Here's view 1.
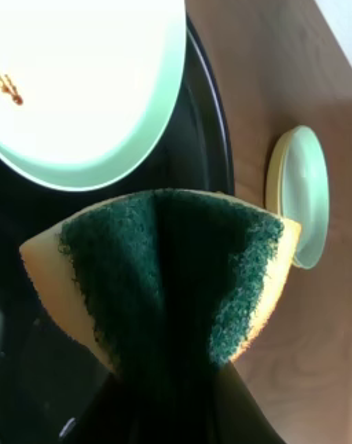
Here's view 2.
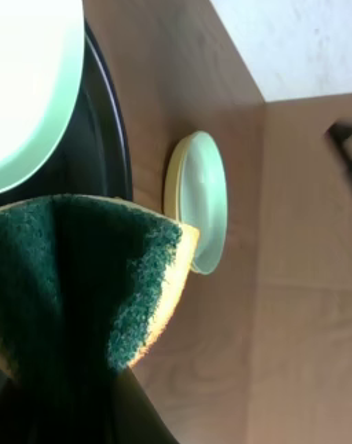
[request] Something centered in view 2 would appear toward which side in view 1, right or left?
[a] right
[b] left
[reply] a
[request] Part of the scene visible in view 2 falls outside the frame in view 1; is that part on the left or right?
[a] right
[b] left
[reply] a
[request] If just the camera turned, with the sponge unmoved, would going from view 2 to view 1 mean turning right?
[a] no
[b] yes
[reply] a
